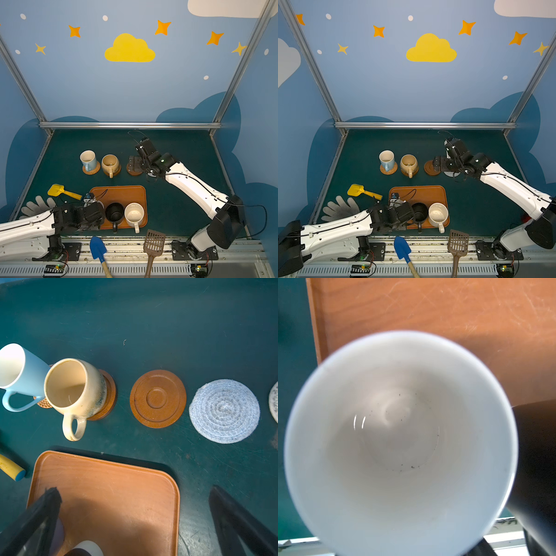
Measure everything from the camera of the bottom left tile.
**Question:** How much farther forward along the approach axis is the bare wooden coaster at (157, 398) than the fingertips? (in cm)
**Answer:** Close to 21.8 cm.

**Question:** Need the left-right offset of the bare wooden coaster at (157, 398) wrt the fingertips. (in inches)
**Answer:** 2.2 in right to line up with the bare wooden coaster at (157, 398).

